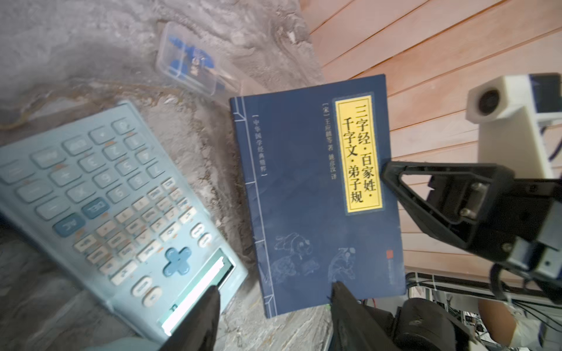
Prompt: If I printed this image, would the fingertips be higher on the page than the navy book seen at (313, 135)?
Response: No.

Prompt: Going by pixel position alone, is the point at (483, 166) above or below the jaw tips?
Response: The point at (483, 166) appears above the jaw tips in the photo.

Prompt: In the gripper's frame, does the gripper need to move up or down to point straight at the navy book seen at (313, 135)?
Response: Move up.

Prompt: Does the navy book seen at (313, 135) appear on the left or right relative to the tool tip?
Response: Right, that's it.

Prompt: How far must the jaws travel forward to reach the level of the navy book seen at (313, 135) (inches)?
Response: Around 4.2 in forward.

